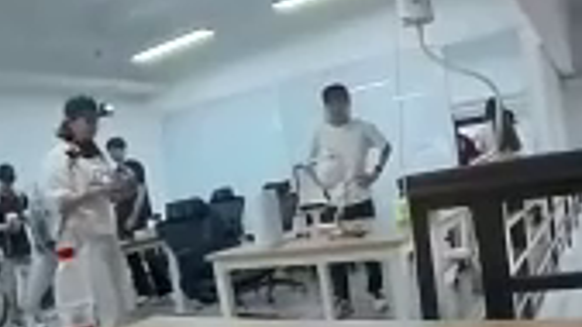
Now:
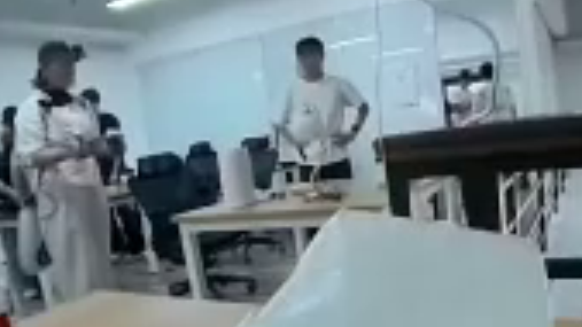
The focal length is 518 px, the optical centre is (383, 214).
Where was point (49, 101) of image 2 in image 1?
[76, 151]
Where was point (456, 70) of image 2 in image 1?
[466, 112]
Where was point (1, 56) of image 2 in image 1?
[29, 106]
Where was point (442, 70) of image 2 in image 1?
[454, 112]
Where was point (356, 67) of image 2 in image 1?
[377, 110]
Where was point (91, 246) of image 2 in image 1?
[114, 290]
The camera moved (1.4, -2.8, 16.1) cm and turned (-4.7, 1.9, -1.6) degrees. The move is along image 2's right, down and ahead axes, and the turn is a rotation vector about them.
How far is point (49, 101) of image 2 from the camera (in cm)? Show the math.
Same point in image 1: (76, 151)
Lens distortion: too large to triangulate
Depth ~ 233.8 cm
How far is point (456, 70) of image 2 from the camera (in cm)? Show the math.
Same point in image 1: (466, 112)
Lens distortion: small
Without the rotation = (466, 112) rotated by (4.7, -1.9, 1.6) degrees = (453, 70)
Shift in x = 453 - 456 = -3 px, too small to triangulate
Depth ~ 516.2 cm
